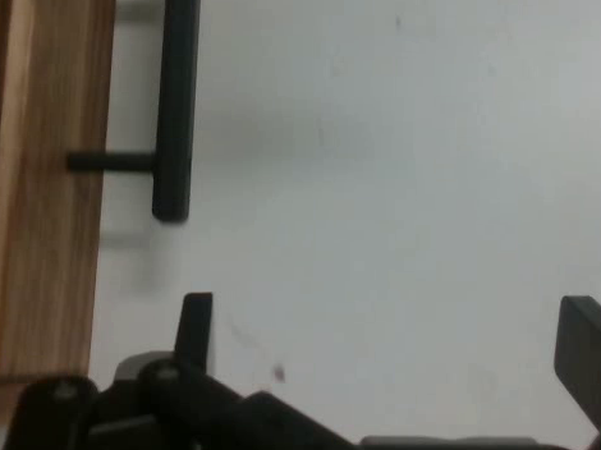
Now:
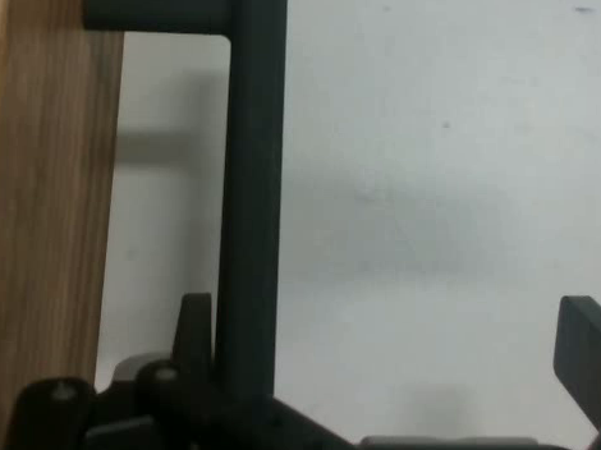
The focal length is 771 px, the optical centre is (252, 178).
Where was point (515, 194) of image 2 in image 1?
[592, 23]
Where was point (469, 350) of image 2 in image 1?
[563, 120]
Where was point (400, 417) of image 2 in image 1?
[518, 161]
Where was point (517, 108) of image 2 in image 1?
out of view
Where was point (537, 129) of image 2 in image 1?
out of view
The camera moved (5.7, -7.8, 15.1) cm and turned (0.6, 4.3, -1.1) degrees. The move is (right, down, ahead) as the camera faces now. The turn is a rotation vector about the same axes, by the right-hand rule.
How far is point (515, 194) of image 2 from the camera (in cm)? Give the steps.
In image 1: (592, 23)
Lens distortion: small
Corrected for the turn = (592, 23) rotated by (-0.6, -4.3, 1.1) degrees = (527, 42)
Shift in y = 42 - 194 = -152 px
Pixels from centre = 42 - 178 = -136 px
Depth = (focal length * move down - pixels from centre * move ahead) / shift = (771 * (-7.8) - (-136) * 15.1) / (-152) = (-6013.8 - (-2053.6)) / (-152) = -3960.2 / (-152) = 26.1 cm
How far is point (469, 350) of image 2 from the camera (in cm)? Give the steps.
In image 1: (563, 120)
Lens distortion: small
Corrected for the turn = (563, 120) rotated by (-0.6, -4.3, 1.1) degrees = (498, 135)
Shift in y = 135 - 350 = -215 px
Pixels from centre = 135 - 178 = -43 px
Depth = (focal length * move down - pixels from centre * move ahead) / shift = (771 * (-7.8) - (-43) * 15.1) / (-215) = (-6013.8 - (-649.3)) / (-215) = -5364.5 / (-215) = 25.0 cm
